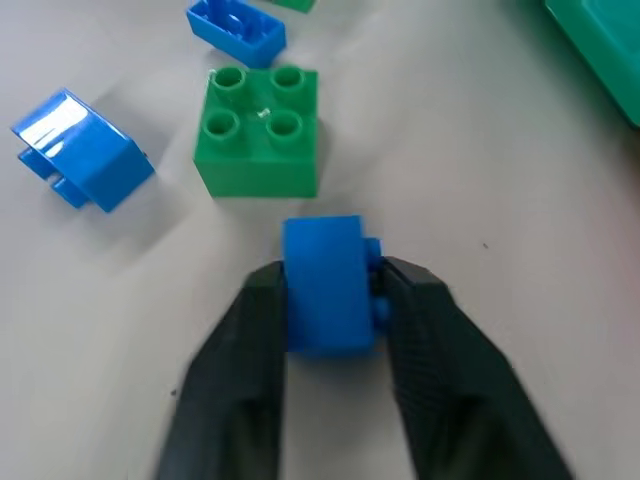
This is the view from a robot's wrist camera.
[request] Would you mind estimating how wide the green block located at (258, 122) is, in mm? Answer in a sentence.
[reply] The width across the green block located at (258, 122) works out to 30 mm.
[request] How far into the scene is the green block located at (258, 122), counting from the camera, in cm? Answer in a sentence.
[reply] The camera sees the green block located at (258, 122) at a depth of 10.5 cm.
